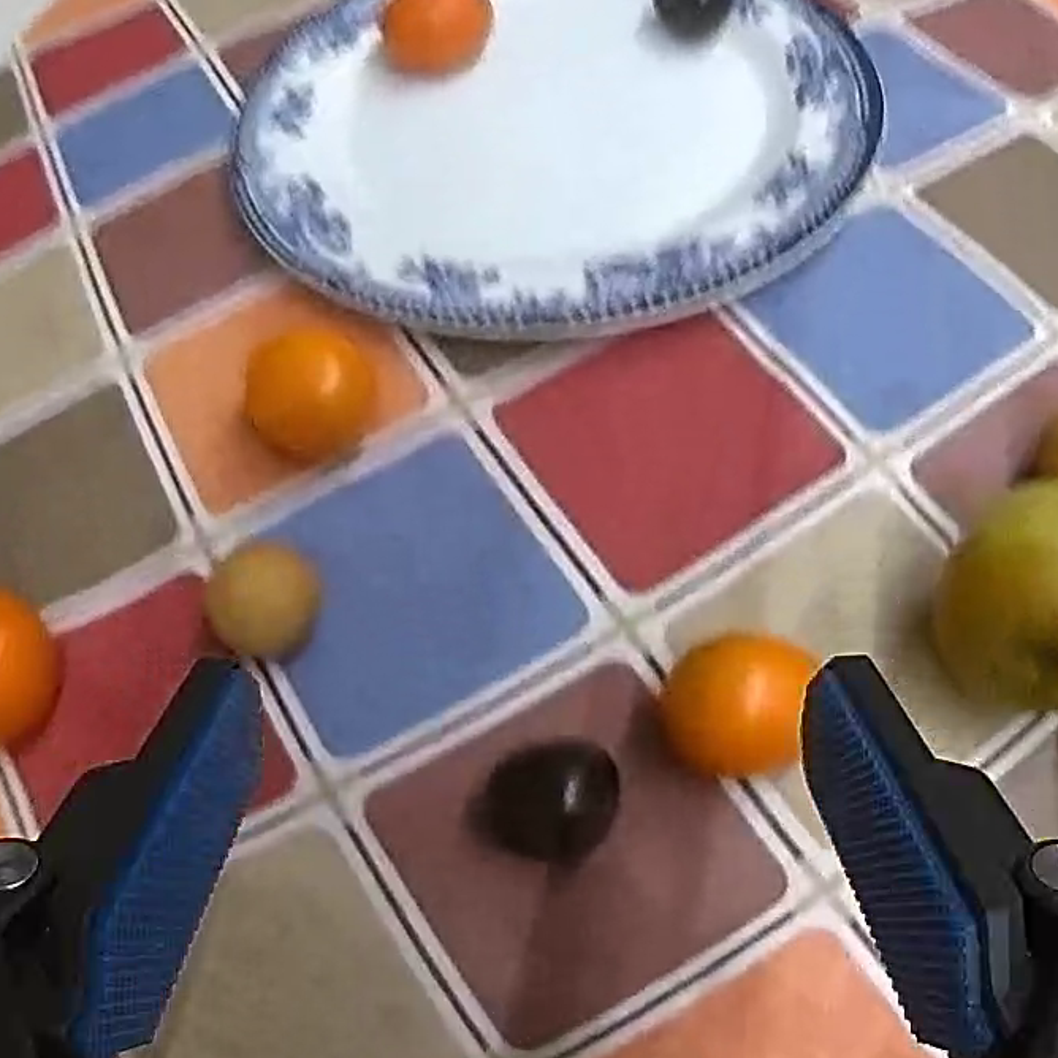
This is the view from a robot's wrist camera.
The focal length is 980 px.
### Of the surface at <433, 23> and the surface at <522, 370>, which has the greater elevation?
the surface at <433, 23>

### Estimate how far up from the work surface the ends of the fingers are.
8.3 cm

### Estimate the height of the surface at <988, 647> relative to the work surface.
2.8 cm

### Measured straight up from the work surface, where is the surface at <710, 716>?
2.3 cm

